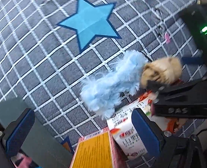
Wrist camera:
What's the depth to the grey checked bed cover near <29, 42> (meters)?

Roughly 0.203 m

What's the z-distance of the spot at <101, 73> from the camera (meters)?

Roughly 0.220 m

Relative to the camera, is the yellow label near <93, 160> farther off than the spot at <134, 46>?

No

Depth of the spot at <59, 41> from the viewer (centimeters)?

Roughly 20.8 cm

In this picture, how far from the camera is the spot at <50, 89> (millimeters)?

Roughly 219 mm

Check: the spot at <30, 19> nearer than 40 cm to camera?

Yes

